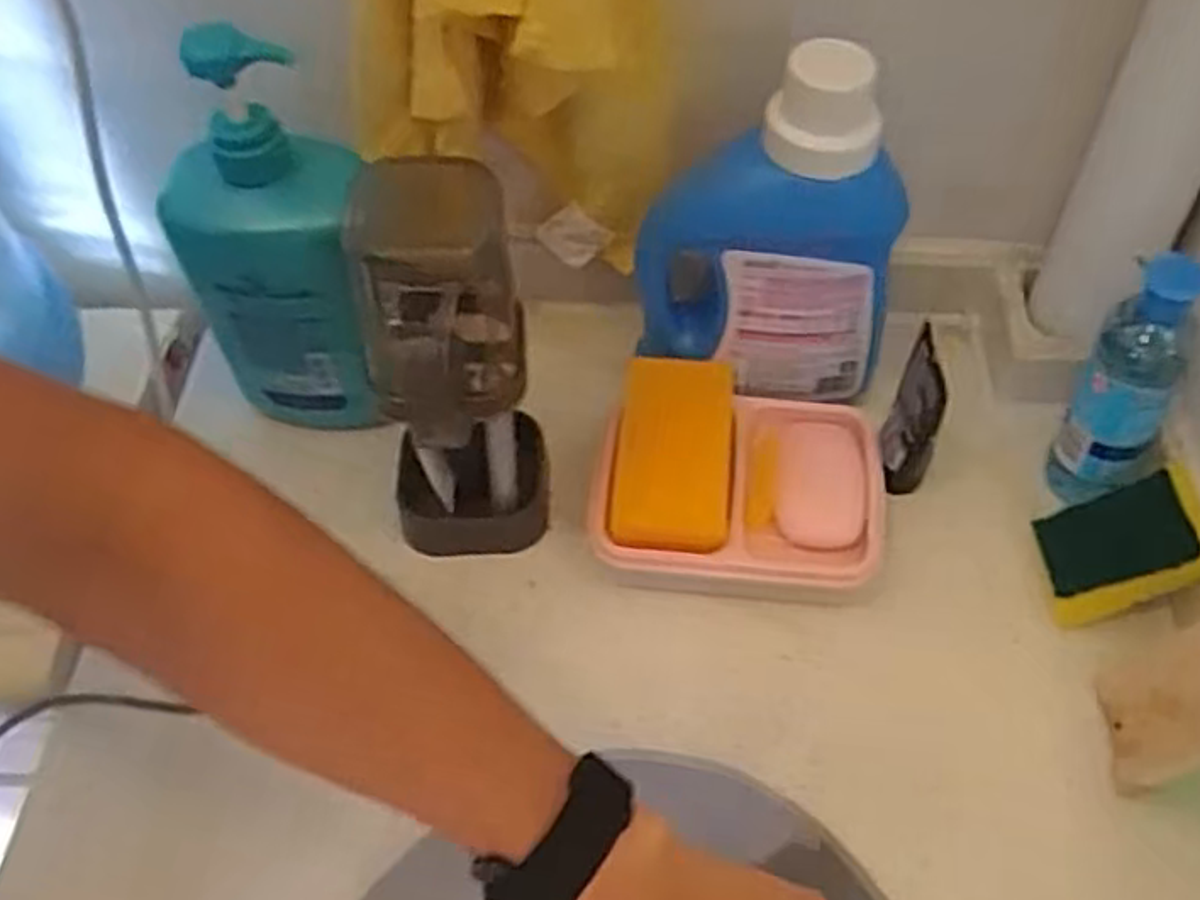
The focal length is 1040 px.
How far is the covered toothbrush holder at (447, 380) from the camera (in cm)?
51.7
